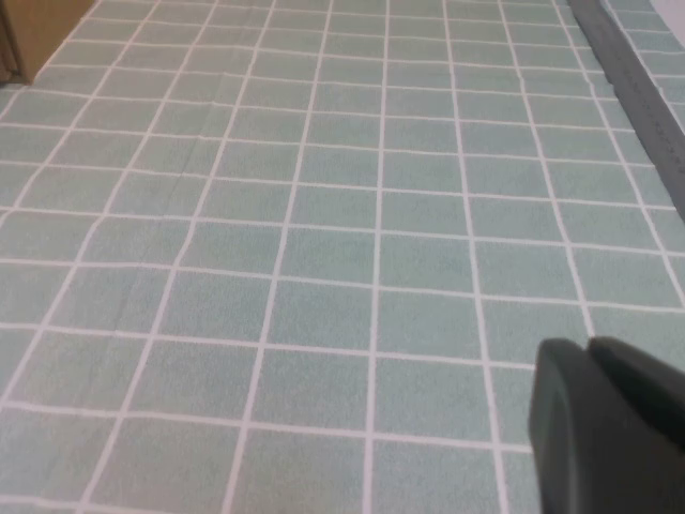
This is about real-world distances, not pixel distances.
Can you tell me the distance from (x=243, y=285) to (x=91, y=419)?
92 mm

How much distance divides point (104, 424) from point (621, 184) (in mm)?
311

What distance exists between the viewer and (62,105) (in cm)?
43.2

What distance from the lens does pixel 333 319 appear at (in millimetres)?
299

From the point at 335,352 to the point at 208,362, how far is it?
5.5cm

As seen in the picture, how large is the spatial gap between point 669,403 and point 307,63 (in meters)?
0.441

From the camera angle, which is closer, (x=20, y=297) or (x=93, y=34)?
(x=20, y=297)

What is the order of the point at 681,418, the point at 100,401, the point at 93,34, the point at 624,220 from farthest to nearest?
the point at 93,34
the point at 624,220
the point at 100,401
the point at 681,418

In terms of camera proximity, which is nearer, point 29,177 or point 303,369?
point 303,369

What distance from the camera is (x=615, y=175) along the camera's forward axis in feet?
1.291

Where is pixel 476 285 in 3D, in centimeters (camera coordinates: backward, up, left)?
(-31.8, -1.0, -7.0)

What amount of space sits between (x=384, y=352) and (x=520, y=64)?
309mm

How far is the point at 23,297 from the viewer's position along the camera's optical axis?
302mm

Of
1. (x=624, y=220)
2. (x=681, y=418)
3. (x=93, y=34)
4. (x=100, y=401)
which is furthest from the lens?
(x=93, y=34)

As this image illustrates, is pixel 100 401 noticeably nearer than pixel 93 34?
Yes

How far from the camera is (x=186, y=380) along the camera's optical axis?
0.888 feet

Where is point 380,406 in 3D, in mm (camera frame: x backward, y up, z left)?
(-265, -58, -19)

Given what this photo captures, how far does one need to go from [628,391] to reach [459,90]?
1.331ft

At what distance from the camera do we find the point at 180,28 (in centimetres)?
52.4

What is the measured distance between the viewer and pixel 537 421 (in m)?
0.112

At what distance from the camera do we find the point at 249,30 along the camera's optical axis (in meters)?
0.526

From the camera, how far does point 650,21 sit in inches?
22.26

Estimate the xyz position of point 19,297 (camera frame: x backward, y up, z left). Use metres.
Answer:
(-0.302, -0.015, 0.146)
